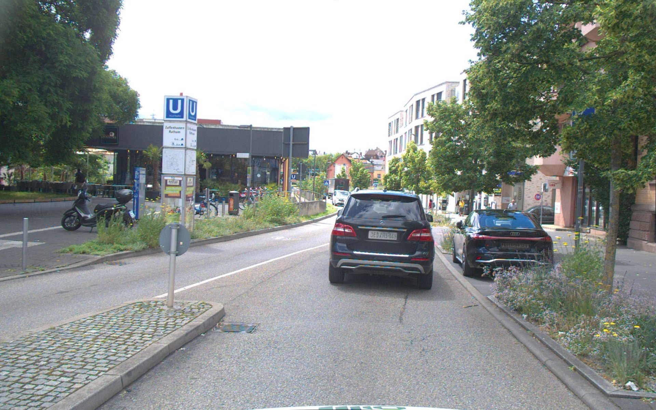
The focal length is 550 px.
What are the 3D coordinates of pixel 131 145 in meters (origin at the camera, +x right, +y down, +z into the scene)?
(-12.47, -3.32, 34.01)

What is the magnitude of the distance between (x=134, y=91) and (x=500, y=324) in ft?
88.5

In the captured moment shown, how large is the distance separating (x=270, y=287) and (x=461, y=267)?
595 centimetres

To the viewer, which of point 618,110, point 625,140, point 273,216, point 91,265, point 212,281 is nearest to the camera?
point 618,110

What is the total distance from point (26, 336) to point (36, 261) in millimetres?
6391

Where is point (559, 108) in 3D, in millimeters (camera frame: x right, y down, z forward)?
(3044, -1193, 7433)

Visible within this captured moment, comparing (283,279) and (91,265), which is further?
(91,265)

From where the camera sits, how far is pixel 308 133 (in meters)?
33.5

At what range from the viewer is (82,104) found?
20.1 metres

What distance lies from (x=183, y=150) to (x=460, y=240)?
329 inches

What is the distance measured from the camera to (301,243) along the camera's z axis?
18527mm

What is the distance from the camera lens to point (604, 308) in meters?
6.13

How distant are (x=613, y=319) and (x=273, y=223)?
20057 millimetres

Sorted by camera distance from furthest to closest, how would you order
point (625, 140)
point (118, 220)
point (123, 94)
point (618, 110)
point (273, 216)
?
1. point (123, 94)
2. point (273, 216)
3. point (118, 220)
4. point (625, 140)
5. point (618, 110)

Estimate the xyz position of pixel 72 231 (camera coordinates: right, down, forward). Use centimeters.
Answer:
(-757, 82, 1603)

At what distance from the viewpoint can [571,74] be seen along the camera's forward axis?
7387 mm

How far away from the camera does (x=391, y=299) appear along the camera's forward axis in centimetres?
888

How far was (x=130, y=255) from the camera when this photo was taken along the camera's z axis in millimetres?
12804

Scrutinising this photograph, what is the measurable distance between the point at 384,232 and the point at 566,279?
9.55 ft

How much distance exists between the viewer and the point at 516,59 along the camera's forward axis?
691cm

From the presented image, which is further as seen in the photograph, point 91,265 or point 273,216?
point 273,216

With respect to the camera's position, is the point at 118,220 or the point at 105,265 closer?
the point at 105,265

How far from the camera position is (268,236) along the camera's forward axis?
2046cm
